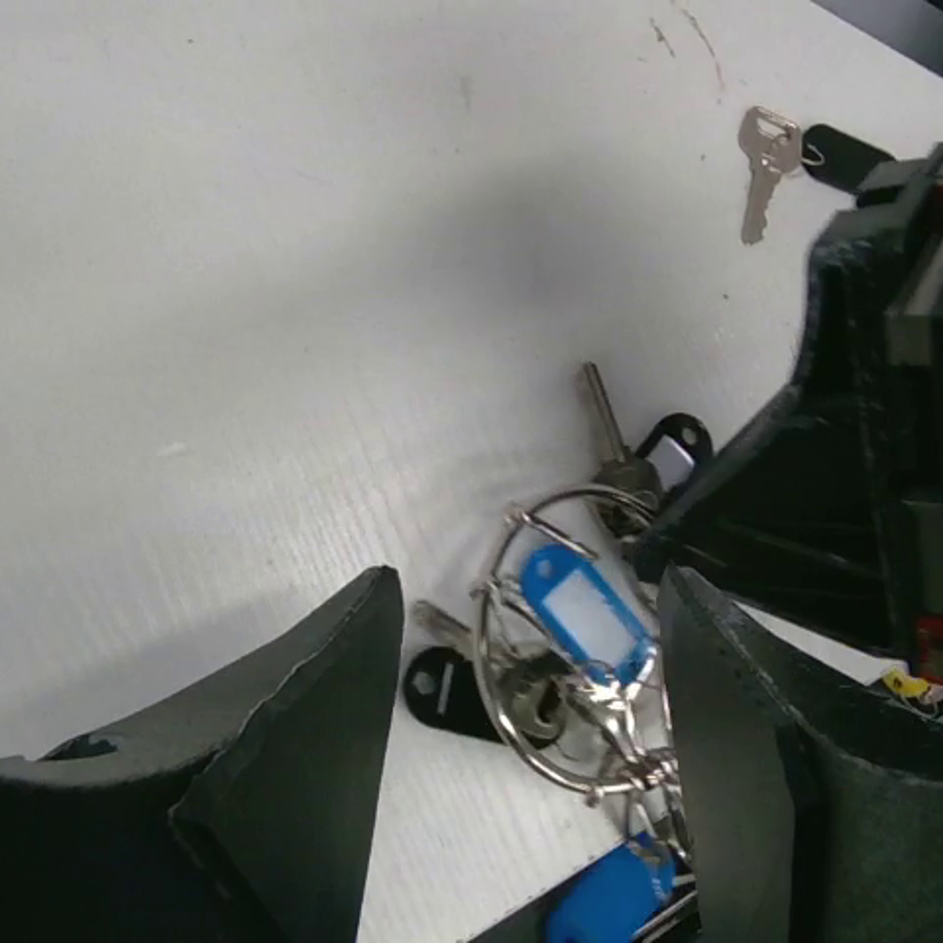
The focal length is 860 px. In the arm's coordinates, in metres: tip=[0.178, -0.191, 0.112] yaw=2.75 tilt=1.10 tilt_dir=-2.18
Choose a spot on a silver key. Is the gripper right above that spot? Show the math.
Silver key: pixel (769, 136)
Where the gripper would land: (411, 605)
Gap right in the image ~ 0.123 m
Gap up in the image ~ 0.166 m
Image right, in the arm's axes = (cos(yaw), sin(yaw)) = (cos(2.75), sin(2.75)) = (-0.924, 0.382)
Image up, in the arm's axes = (-sin(yaw), cos(yaw)) = (-0.382, -0.924)
Move = gap right * image right + gap up * image up = 0.123 * (-0.924, 0.382) + 0.166 * (-0.382, -0.924) = (-0.177, -0.106) m
New position = tip + move = (0.178, -0.191) + (-0.177, -0.106) = (0.001, -0.297) m
Length of the move = sqrt((-0.177)**2 + (-0.106)**2) = 0.206 m
Lined up (within 0.02 m)? 0.206 >= 0.02, so no
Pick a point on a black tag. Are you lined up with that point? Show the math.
Black tag: pixel (837, 158)
Where the gripper would land: (411, 605)
Gap right in the image ~ 0.152 m
Gap up in the image ~ 0.164 m
Image right, in the arm's axes = (cos(yaw), sin(yaw)) = (cos(2.75), sin(2.75)) = (-0.924, 0.382)
Image up, in the arm's axes = (-sin(yaw), cos(yaw)) = (-0.382, -0.924)
Move = gap right * image right + gap up * image up = 0.152 * (-0.924, 0.382) + 0.164 * (-0.382, -0.924) = (-0.203, -0.093) m
New position = tip + move = (0.178, -0.191) + (-0.203, -0.093) = (-0.025, -0.284) m
Length of the move = sqrt((-0.203)**2 + (-0.093)**2) = 0.223 m
Lined up (within 0.02 m)? 0.223 >= 0.02, so no
